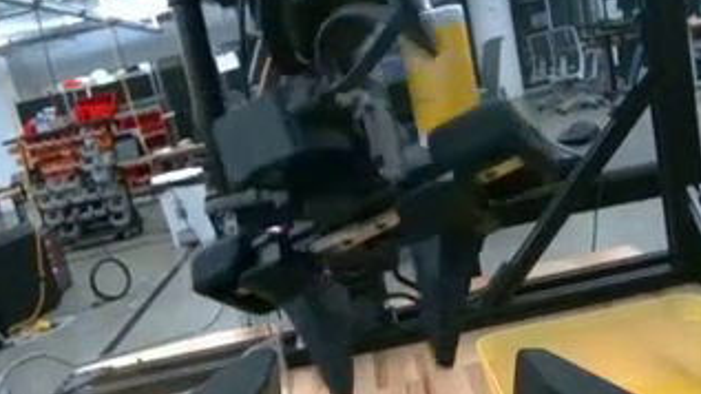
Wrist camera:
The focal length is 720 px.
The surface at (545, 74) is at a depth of 435 centimeters.
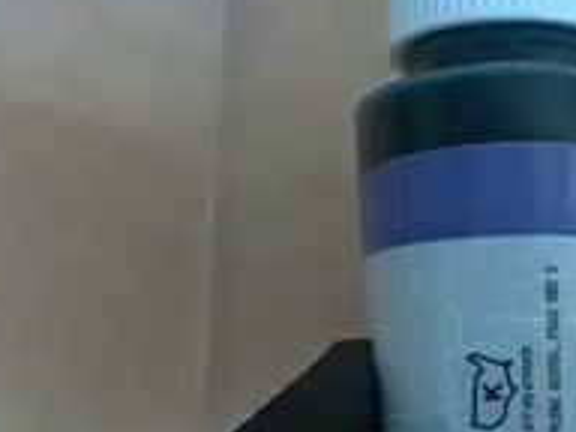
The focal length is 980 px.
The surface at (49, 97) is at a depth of 16 centimeters.
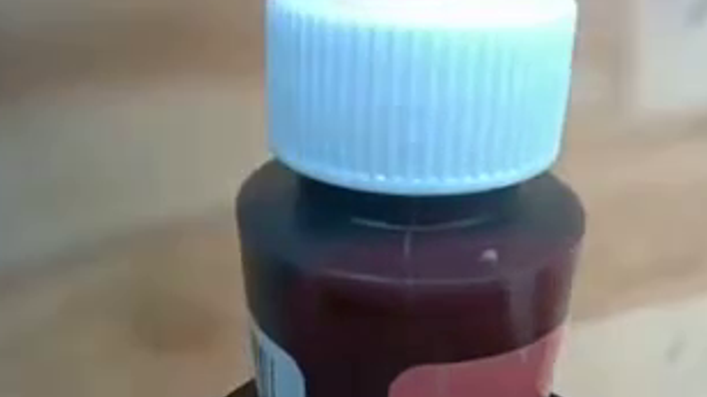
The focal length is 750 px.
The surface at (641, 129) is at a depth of 16 centimeters.
